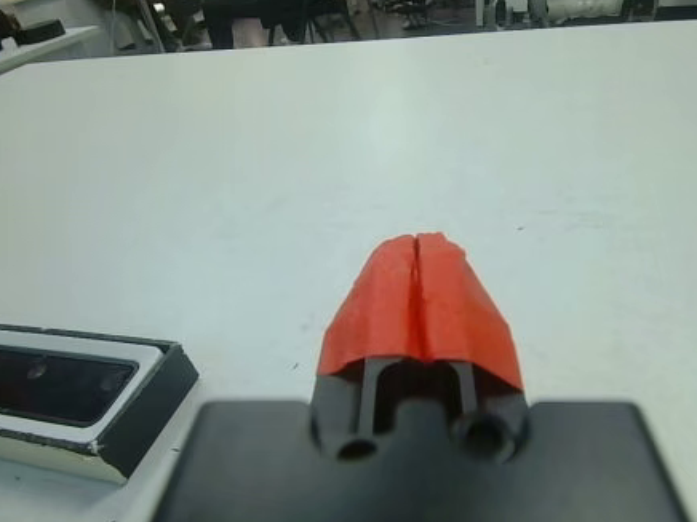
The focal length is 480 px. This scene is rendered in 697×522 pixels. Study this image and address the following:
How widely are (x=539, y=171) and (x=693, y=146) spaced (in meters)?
0.099

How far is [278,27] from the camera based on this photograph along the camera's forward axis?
8.867 feet

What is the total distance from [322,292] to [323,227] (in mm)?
61

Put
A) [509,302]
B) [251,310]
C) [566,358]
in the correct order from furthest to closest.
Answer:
[251,310], [509,302], [566,358]

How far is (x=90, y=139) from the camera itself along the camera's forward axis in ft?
1.613

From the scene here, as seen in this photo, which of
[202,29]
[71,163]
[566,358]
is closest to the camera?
[566,358]

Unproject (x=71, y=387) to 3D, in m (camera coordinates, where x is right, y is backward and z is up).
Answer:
(-0.102, -0.190, -0.047)

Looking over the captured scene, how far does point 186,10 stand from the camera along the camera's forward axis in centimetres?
275.0

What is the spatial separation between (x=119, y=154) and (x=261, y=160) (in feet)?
0.471

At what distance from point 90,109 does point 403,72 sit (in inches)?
13.67

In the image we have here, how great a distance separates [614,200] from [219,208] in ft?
0.795

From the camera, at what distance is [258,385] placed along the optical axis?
0.639 ft

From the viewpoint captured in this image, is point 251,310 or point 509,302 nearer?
point 509,302

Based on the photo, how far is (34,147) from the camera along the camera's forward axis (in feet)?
1.641

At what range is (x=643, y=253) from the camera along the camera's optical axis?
0.686 feet

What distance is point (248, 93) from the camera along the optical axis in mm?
531

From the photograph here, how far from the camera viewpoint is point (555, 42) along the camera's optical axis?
0.510m

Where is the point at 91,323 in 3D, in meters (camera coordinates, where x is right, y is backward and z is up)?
(-0.125, -0.253, -0.031)

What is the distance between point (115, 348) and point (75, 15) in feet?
9.764

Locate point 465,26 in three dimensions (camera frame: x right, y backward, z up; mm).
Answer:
(736, -2994, 1463)

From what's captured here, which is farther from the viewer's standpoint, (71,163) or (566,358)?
(71,163)

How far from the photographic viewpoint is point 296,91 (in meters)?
0.510
